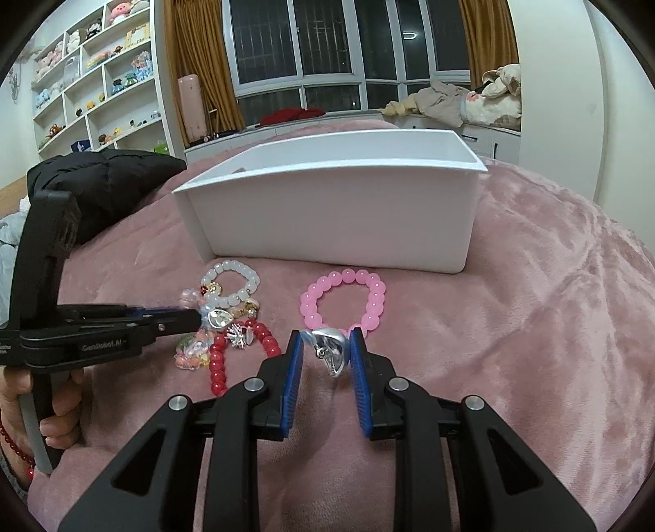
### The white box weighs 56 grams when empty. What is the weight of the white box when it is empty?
56 grams

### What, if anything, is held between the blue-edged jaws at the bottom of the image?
A pink beaded bracelet's silver charm

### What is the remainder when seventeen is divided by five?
The remainder is two.

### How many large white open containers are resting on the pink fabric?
There is one large white open container on the pink fabric.

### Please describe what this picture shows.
The picture shows black gripper jaws near several beaded bracelets and a white box on a pink plush cover, with a window and a shelf of small figurines in the background.

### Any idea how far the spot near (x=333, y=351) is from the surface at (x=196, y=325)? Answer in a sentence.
The real-world distance between the spot near (x=333, y=351) and the surface at (x=196, y=325) is approximately 12.5 centimeters.

